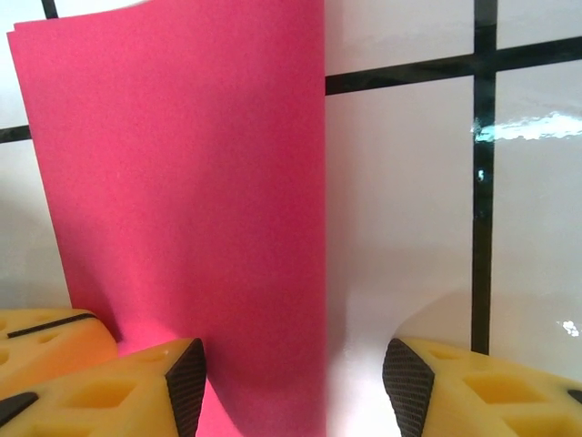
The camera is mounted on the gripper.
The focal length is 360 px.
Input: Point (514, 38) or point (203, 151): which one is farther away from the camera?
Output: point (203, 151)
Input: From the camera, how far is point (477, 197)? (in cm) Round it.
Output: 8
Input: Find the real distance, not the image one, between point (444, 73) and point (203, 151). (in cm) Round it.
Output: 6
